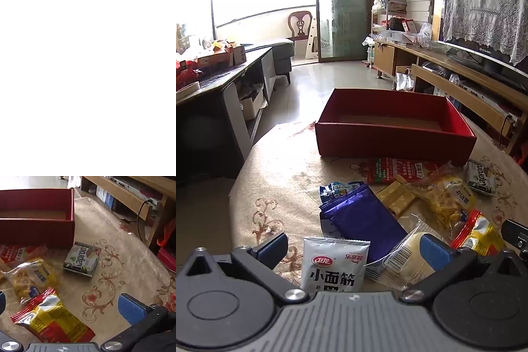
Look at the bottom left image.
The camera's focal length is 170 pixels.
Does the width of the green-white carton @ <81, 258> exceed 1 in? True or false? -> true
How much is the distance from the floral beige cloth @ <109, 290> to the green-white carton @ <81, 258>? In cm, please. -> 7.9 cm
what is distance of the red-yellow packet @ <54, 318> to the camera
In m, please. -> 0.218 m
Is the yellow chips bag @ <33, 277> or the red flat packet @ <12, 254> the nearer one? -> the yellow chips bag
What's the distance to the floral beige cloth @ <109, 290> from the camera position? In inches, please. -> 11.3 in
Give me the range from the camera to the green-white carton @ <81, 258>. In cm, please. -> 32.3 cm
